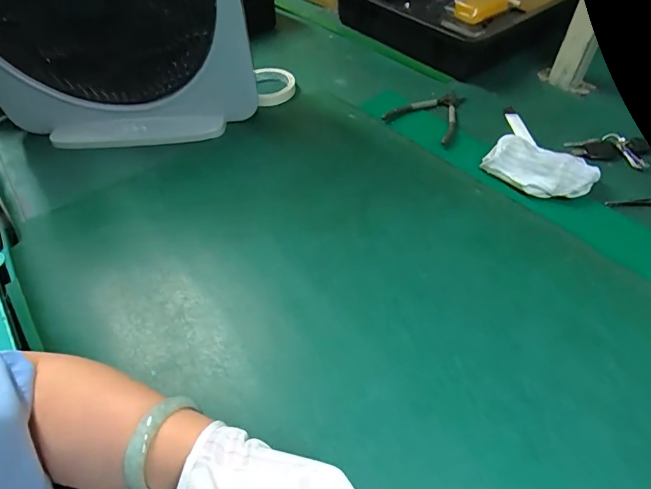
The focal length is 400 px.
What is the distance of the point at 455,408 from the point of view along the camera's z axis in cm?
36.4

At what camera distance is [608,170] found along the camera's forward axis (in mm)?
531

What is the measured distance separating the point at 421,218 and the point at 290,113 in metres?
0.301

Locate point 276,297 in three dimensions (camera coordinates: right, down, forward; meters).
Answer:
(-0.054, 0.058, 0.440)

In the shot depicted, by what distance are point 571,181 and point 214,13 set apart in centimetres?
47.7

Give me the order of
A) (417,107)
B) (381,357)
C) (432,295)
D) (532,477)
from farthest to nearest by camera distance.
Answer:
(417,107) → (432,295) → (381,357) → (532,477)

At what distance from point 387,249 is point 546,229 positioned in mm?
192

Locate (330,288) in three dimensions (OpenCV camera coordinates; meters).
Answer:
(0.005, 0.049, 0.454)

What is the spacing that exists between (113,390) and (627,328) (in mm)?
463

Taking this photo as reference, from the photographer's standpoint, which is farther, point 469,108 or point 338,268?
point 469,108

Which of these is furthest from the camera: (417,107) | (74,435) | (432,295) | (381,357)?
(417,107)

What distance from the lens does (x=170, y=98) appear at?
574 millimetres

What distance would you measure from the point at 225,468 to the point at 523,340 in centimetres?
30.2

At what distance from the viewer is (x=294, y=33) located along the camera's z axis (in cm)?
81.3

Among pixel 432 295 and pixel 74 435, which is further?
pixel 432 295

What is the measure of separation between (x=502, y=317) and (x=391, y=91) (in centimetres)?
43.7

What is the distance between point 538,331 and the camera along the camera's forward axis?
403 mm

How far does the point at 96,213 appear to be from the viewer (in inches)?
19.47

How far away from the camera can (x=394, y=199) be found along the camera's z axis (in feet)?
1.719

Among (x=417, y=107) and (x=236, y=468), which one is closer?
(x=236, y=468)

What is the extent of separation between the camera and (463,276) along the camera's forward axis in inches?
17.83

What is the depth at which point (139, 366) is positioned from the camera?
375 mm

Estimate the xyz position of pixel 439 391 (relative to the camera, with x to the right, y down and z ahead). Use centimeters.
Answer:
(10.6, 13.7, 37.4)
